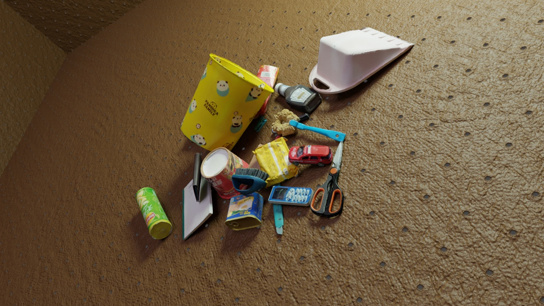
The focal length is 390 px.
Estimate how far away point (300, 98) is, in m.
1.25
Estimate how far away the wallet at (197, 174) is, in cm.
119.3
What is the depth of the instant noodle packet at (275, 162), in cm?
111.1
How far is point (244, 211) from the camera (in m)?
1.06
